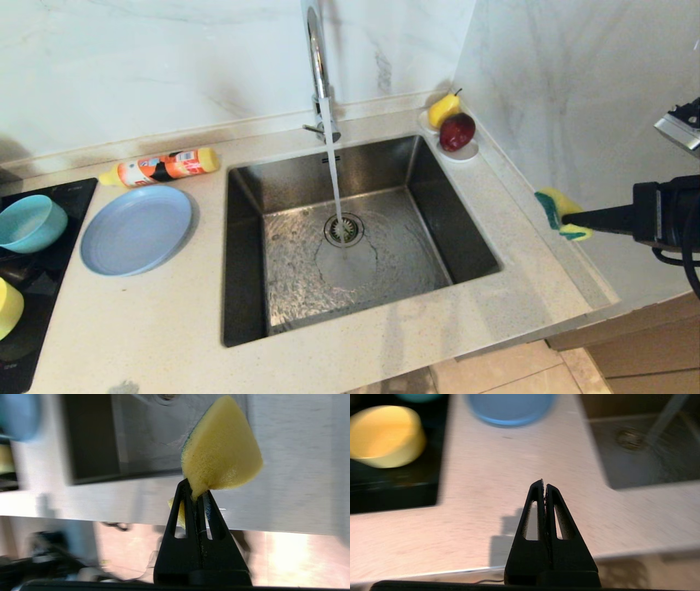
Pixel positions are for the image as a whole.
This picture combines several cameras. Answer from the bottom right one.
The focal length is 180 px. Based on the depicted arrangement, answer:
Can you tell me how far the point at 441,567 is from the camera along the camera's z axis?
255 mm

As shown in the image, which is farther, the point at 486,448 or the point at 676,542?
the point at 486,448

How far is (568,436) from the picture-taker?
357mm

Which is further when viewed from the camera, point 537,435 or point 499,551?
point 537,435

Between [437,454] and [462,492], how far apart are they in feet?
0.329

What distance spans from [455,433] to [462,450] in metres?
0.047

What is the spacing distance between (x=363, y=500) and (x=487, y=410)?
0.279 m

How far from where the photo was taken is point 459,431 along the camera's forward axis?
14.14 inches

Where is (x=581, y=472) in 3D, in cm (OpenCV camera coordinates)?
(10.1, -4.0, 31.9)

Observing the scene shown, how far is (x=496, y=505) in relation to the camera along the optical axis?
11.56 inches

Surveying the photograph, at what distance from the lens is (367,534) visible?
0.277 m

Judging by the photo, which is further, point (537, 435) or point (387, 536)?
point (537, 435)

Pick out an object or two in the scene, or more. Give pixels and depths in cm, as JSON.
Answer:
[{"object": "yellow-green bowl", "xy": [385, 437], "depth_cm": 33.6}, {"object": "grey-blue plate", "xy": [511, 407], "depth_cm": 38.4}]

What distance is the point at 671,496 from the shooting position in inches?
11.67

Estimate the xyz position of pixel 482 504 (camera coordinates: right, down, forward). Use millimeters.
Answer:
(-70, 16, 295)

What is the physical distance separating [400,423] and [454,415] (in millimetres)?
102

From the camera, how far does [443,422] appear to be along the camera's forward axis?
36.9cm

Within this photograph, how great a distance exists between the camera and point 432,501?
0.972 ft
